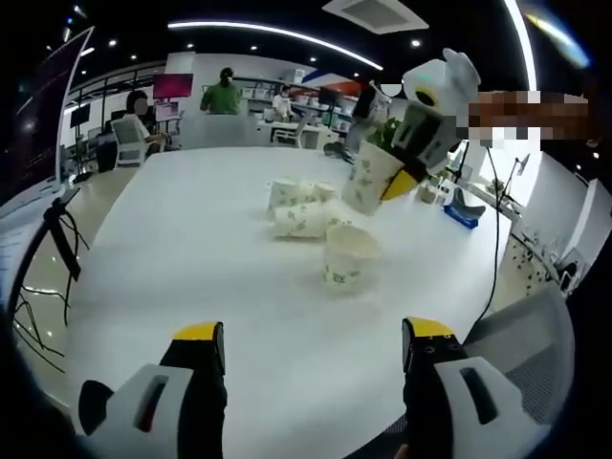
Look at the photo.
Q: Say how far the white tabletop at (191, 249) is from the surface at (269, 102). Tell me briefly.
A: Best guess: 524.7 cm.
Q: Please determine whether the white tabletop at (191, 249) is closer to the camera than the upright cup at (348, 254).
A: No.
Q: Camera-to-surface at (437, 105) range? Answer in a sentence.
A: The camera is 14.7 cm from the surface at (437, 105).
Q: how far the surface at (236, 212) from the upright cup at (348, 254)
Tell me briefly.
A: Roughly 28.9 cm in a straight line.
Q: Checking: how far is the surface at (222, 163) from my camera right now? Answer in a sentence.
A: That's 71.8 cm.
